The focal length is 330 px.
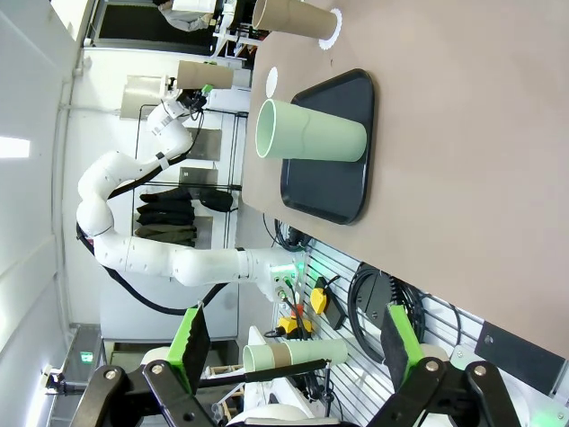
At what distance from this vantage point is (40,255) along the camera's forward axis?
2.91 meters

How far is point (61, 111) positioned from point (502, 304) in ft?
14.89

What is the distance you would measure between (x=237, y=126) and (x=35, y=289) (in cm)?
331.8

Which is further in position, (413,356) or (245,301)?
(245,301)

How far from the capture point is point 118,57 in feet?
12.13

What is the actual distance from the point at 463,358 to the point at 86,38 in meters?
5.08

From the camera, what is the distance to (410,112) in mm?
405

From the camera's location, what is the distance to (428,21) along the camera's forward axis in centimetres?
35.9

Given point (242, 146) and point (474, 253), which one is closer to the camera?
point (474, 253)

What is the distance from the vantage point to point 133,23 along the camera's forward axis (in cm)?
375.3

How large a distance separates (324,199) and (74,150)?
4.24 m

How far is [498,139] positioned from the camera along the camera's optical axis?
28.0 cm

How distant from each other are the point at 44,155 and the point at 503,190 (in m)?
4.08

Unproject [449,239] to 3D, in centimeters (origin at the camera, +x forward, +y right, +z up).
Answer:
(34.1, 19.0, -2.9)

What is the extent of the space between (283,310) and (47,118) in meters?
3.59

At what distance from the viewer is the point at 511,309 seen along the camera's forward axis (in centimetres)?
25.5

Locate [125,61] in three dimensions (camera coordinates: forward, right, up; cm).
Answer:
(374.6, -216.3, 208.2)

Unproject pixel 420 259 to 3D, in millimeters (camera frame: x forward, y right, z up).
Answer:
(383, 171, -57)

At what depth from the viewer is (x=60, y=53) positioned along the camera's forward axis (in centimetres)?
288.6

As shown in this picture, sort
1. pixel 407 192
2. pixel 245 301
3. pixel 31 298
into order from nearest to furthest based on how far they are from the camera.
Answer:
pixel 407 192 < pixel 31 298 < pixel 245 301

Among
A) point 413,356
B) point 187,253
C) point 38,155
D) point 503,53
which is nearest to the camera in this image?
point 413,356

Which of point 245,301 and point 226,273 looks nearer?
point 226,273

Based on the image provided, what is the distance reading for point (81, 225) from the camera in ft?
2.85
